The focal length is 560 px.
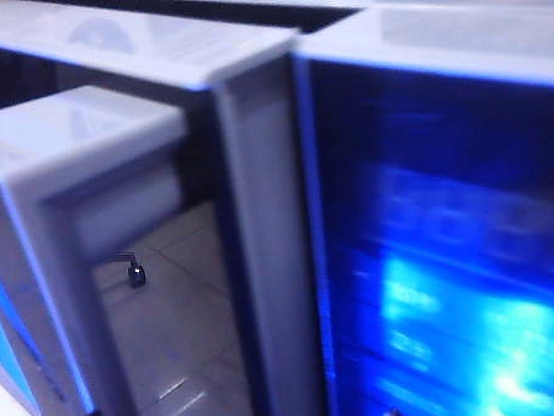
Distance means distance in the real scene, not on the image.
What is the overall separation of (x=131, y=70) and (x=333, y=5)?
5.3 centimetres

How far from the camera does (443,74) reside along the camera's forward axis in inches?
3.68

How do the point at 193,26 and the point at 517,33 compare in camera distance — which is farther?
the point at 193,26

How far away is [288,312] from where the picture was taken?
0.460 feet

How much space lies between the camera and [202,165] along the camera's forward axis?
0.117m

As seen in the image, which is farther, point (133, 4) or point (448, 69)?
point (133, 4)

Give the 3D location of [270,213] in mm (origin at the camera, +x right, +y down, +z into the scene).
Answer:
(-2, 1, 125)

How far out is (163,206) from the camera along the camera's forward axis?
0.114 meters

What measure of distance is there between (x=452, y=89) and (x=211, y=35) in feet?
0.195

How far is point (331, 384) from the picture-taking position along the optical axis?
0.507ft

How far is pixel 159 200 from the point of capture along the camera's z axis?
0.369 ft

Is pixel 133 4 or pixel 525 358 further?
pixel 133 4

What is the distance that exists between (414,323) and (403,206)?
29 mm

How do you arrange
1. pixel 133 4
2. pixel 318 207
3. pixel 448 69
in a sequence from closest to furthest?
pixel 448 69 < pixel 318 207 < pixel 133 4

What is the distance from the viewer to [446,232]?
0.107m

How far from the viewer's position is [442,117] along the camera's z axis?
97 mm

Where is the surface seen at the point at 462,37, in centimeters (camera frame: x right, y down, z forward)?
(3.5, -3.2, 10.4)

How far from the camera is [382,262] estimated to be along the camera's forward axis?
121 millimetres

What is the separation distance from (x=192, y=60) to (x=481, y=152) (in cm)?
5.8

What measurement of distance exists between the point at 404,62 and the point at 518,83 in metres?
0.020

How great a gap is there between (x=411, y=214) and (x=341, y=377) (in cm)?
6.0

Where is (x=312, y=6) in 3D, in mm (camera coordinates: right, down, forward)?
(9, -50, 137)

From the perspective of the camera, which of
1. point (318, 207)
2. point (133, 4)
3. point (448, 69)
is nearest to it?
point (448, 69)
